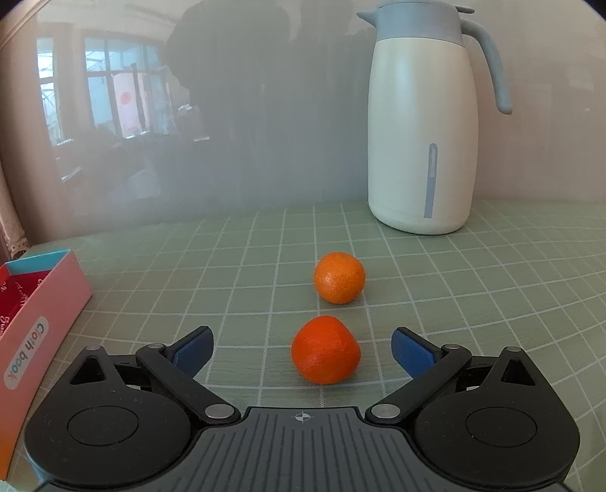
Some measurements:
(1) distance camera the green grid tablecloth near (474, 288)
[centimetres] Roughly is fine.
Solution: 21 centimetres
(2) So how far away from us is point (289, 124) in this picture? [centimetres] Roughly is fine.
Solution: 35 centimetres
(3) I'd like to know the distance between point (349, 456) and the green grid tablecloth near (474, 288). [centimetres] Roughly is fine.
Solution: 22 centimetres
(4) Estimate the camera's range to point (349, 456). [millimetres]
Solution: 46 millimetres
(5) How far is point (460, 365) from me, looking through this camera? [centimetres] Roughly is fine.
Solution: 8 centimetres
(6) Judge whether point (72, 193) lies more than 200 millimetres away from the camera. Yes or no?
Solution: yes
